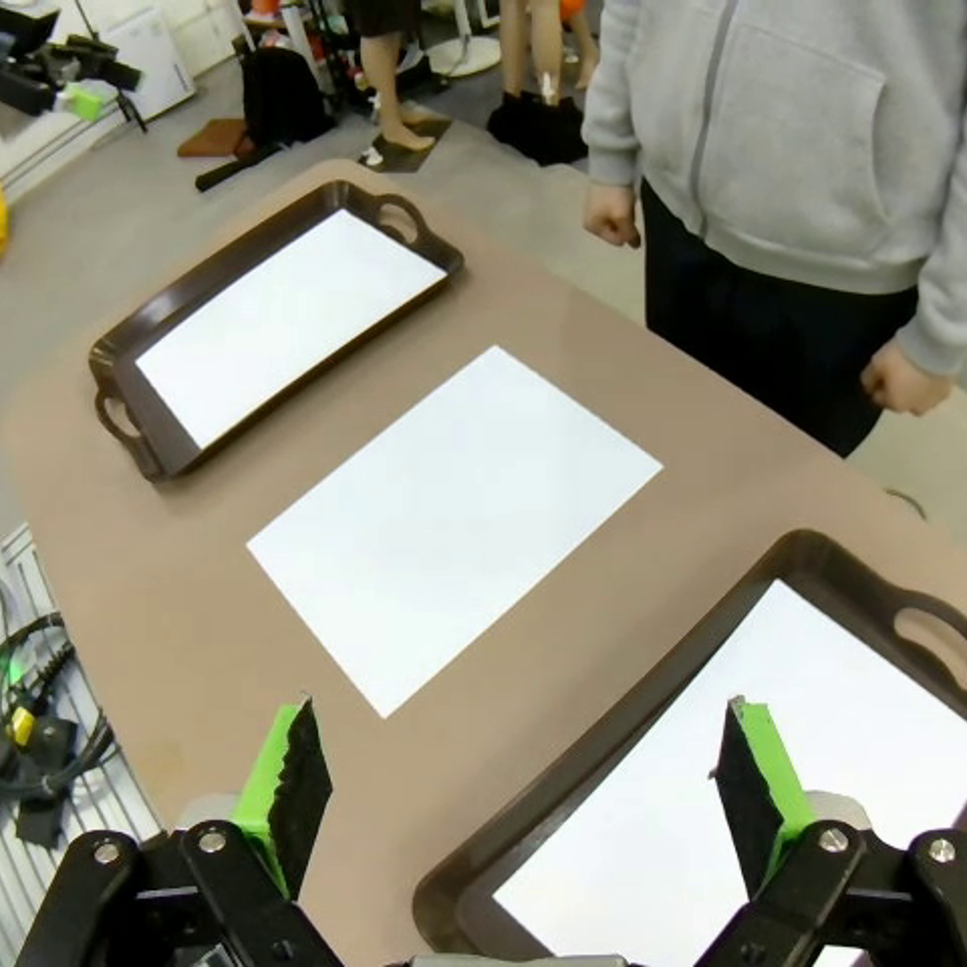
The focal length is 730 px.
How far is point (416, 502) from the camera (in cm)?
59.9
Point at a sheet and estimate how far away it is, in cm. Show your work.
Pixel: (409, 548)
Edges: (314, 633), (576, 403)
Span in the image = sqrt((576 - 314)^2 + (633 - 403)^2) = 349 px
Physical span: about 29.3 cm
Depth = focal length * physical span / span in the image = 730 * 29.3 / 349 = 61.3 cm
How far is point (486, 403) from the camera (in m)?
0.643
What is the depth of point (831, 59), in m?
0.443
